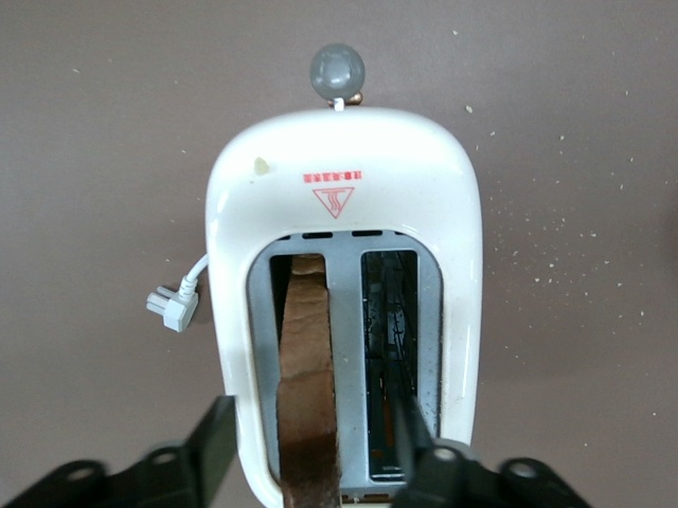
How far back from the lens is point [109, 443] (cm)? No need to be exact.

41

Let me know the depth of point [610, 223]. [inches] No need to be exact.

13

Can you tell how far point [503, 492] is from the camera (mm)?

100

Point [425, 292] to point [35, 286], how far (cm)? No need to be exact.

36

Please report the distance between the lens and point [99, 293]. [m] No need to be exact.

0.37

